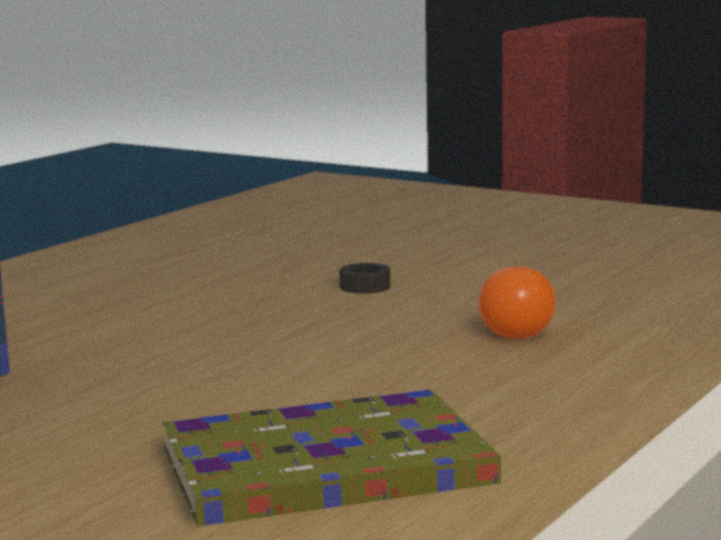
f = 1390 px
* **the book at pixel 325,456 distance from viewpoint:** 91.6 cm.
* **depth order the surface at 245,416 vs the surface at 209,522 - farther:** The surface at 245,416.
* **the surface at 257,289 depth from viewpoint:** 140.3 cm.
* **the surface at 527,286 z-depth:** 119.2 cm.
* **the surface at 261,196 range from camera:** 186.2 cm.
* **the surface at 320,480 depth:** 87.9 cm.
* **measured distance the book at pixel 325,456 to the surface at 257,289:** 50.5 cm.
